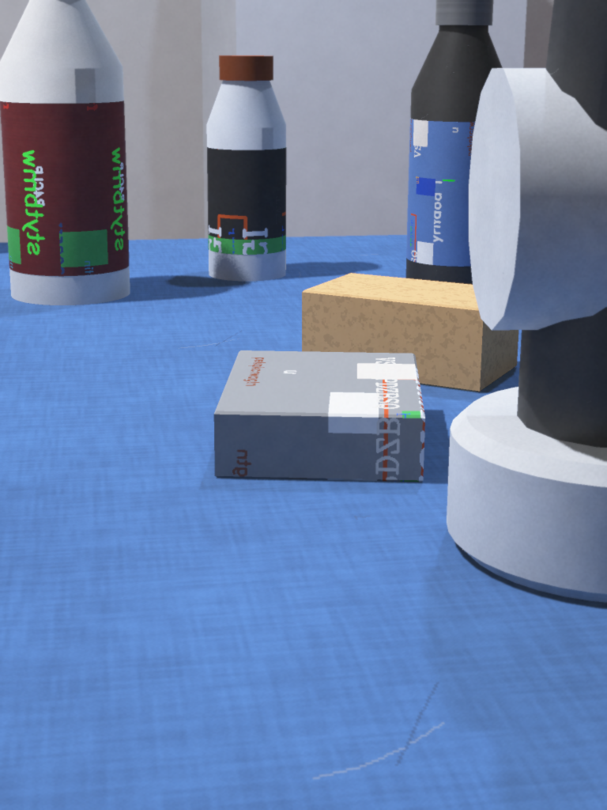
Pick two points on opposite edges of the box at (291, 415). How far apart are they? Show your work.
True size ≈ 6.4 cm
Edges: (214, 414), (424, 417)
Size in pixels = √((424 − 214)² + (417 − 414)²) = 210 px
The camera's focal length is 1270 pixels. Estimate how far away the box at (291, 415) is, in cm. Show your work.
Depth = focal length × true size ÷ size in pixels = 1270 × 6.4 ÷ 210 = 38.7 cm
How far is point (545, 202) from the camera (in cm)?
28.7
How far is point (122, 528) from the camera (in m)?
0.354
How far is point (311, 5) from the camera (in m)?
2.064
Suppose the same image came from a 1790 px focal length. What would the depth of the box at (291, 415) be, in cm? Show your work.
Depth = focal length × true size ÷ size in pixels = 1790 × 6.4 ÷ 210 = 54.6 cm
